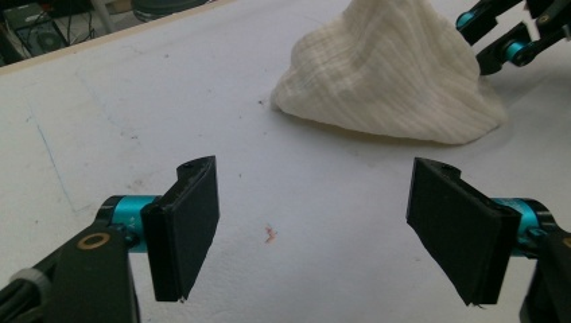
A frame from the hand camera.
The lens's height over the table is 0.16 meters.
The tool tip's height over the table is 0.08 meters.
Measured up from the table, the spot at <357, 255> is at 0.00 meters.
